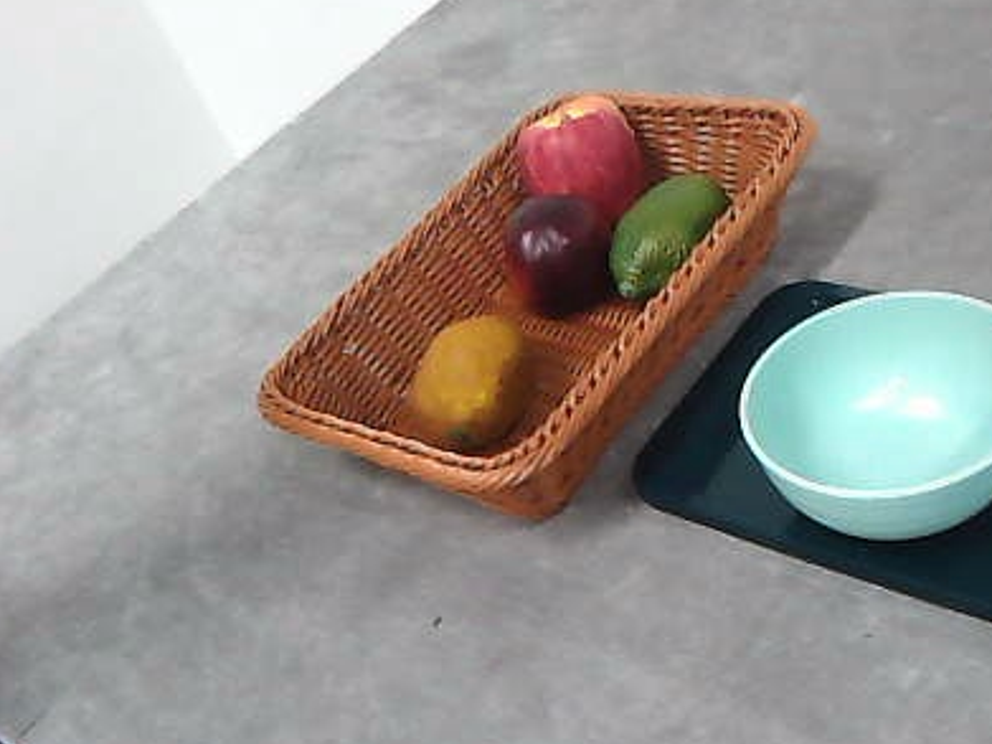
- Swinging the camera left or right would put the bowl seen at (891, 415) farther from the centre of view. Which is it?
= left
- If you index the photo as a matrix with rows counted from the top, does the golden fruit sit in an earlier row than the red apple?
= no
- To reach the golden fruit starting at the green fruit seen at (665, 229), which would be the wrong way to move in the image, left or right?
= right
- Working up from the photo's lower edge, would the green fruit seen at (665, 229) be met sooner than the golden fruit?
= no
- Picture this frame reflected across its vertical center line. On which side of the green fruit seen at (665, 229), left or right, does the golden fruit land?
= right
